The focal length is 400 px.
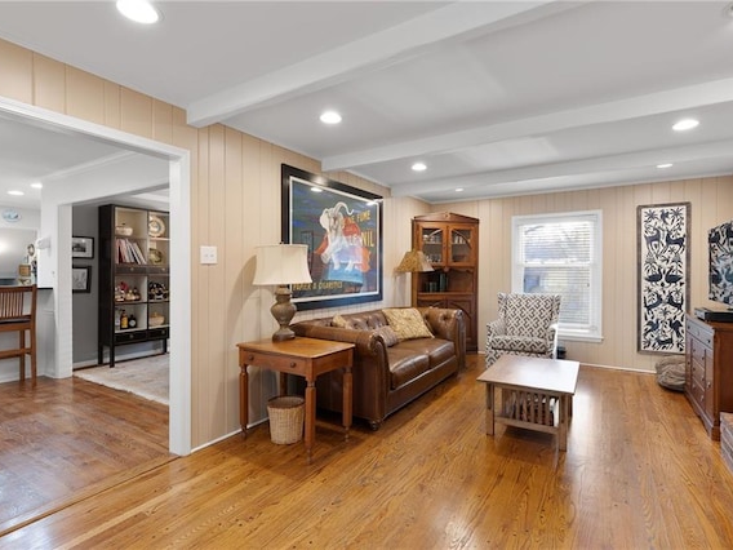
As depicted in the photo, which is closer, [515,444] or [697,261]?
[515,444]

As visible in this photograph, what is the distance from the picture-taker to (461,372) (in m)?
4.82

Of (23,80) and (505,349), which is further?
(505,349)

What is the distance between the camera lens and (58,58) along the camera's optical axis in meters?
2.13

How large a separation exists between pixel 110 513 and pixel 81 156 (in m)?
3.42

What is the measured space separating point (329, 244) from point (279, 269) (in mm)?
1163

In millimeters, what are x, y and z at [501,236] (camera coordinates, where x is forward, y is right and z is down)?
(5746, 1942, -547)

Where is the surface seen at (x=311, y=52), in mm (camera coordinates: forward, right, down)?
(2079, -282, -1150)

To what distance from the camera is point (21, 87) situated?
2019 mm

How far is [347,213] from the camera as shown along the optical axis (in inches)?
171

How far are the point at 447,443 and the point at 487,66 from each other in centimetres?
246

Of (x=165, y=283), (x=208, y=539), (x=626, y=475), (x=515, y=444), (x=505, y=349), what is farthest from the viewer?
(x=165, y=283)

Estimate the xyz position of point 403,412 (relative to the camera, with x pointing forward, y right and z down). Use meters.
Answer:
(3.51, 0.32, 1.20)

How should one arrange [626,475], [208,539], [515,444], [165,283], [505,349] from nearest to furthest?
[208,539] < [626,475] < [515,444] < [505,349] < [165,283]

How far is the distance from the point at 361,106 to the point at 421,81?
0.50 m

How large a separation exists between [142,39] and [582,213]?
5068 mm

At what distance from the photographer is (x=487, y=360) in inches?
186

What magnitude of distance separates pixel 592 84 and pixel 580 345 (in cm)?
380

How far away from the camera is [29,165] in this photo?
14.2ft

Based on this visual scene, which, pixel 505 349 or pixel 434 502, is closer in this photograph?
pixel 434 502

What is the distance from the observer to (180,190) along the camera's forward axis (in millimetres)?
2738

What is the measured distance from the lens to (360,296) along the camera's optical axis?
4588 mm

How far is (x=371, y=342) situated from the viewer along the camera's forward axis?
307cm
